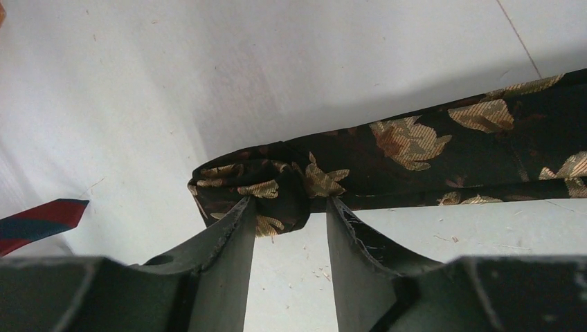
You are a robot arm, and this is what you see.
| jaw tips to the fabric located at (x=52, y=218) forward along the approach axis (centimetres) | 3.4 |
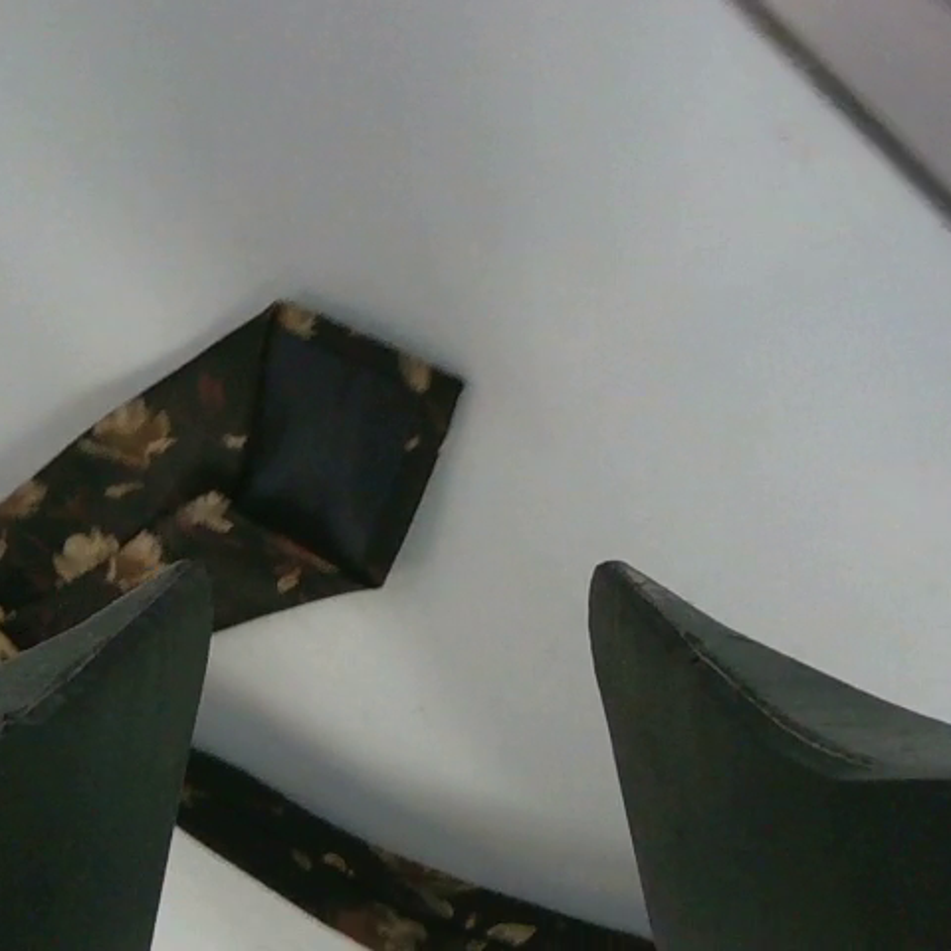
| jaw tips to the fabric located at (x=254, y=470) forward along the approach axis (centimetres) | 7.2 |
